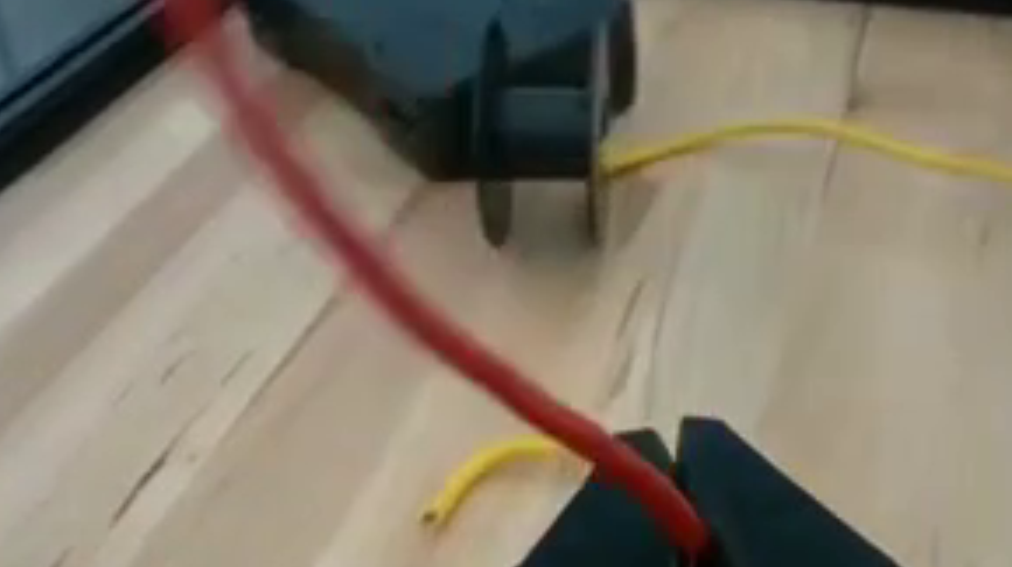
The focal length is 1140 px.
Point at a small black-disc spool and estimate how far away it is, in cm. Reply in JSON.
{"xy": [537, 124], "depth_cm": 33.1}
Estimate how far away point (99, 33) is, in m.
0.441
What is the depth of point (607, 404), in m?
0.297
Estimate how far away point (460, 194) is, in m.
0.375
